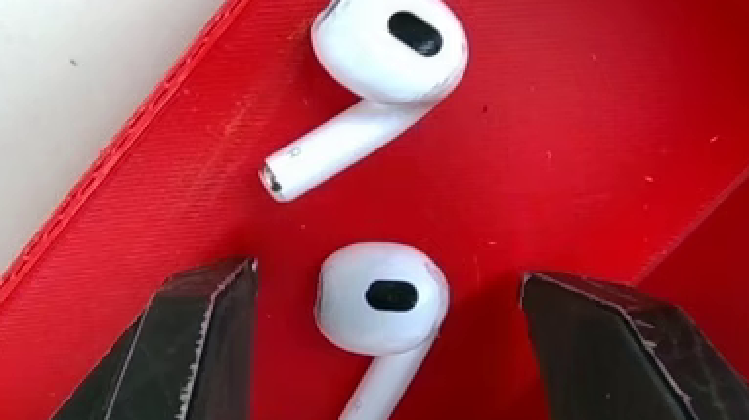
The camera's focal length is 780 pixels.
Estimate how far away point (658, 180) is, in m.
0.11
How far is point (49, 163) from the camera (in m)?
0.10
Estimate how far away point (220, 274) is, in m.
0.10
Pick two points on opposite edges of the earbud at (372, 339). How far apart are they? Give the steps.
Physical size: about 1.6 cm
Endpoints: (315, 311), (418, 362)
Size in pixels = sqrt((418 - 315)^2 + (362 - 311)^2) = 115 px
